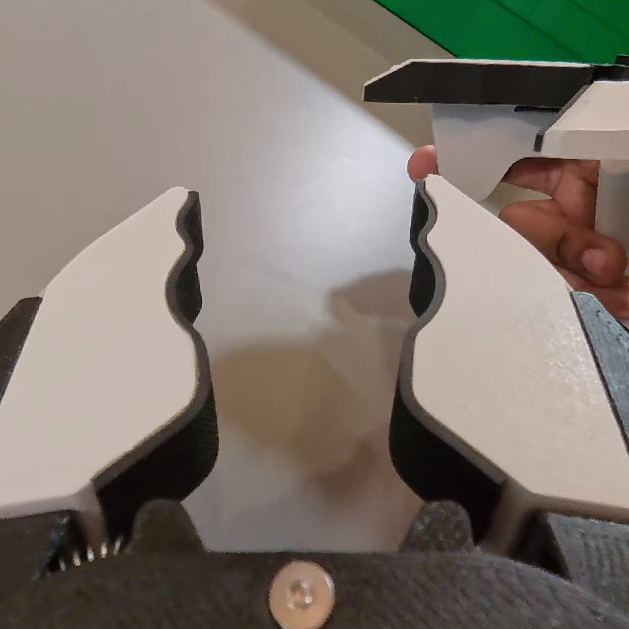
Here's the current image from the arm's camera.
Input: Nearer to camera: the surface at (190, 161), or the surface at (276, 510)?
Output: surface at (276, 510)
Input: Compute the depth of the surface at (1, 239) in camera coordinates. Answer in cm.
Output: 18.8
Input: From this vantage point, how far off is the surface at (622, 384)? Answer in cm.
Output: 7.7
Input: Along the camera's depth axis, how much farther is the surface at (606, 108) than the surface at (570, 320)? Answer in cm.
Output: 3.2
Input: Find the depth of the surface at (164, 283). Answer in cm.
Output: 9.4
